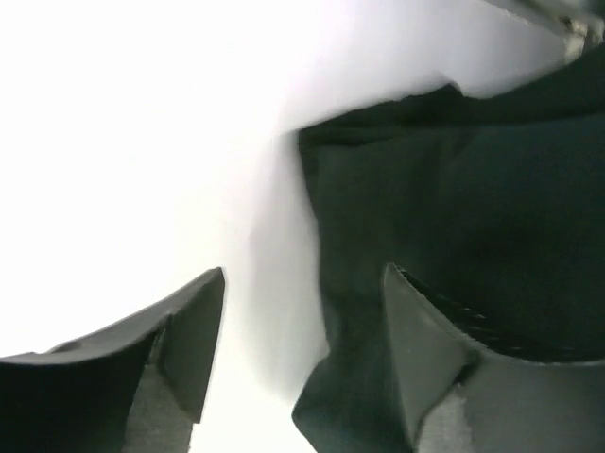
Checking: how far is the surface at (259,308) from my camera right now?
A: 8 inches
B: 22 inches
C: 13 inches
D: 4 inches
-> A
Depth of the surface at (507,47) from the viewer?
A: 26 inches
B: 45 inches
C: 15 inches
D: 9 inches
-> D
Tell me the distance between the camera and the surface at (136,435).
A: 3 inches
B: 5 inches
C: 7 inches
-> A
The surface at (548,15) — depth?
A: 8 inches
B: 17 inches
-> A
